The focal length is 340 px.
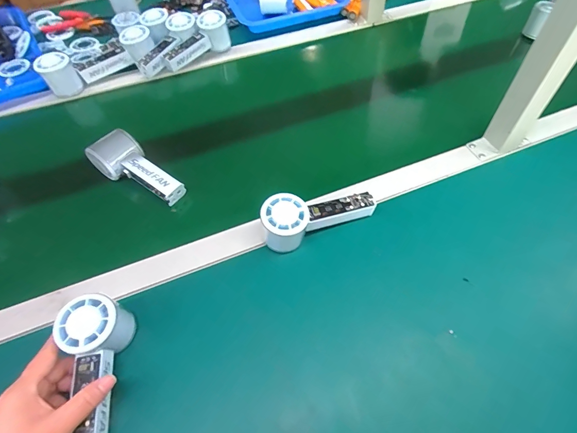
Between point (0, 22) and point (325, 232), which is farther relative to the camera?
point (0, 22)

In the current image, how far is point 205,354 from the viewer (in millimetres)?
410

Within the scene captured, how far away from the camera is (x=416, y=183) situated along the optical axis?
48.8 cm

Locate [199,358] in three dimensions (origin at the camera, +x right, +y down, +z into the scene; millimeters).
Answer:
(-104, 168, 407)

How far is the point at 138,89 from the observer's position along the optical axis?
0.71 meters

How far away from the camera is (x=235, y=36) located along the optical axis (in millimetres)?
777

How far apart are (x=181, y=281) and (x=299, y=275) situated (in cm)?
14.9

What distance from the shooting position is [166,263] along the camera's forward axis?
445 mm

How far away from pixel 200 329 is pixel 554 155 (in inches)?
22.71

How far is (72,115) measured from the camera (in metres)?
0.70

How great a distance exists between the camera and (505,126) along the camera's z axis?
1.543ft

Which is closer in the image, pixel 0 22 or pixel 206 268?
pixel 206 268

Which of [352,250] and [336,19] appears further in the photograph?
[336,19]

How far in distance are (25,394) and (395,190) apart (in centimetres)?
46.3

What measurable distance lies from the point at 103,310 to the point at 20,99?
20.33 inches

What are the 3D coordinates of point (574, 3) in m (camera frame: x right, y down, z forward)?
(0.308, -0.229, 0.339)

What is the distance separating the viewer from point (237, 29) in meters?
0.77

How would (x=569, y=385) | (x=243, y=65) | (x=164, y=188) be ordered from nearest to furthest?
(x=569, y=385) < (x=164, y=188) < (x=243, y=65)

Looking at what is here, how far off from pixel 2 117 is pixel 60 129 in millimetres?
93

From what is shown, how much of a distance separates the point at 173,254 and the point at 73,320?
0.13 meters

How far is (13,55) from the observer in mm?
713

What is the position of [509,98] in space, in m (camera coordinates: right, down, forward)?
(0.311, -0.166, 0.451)

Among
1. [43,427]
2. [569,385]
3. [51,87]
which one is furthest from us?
[51,87]
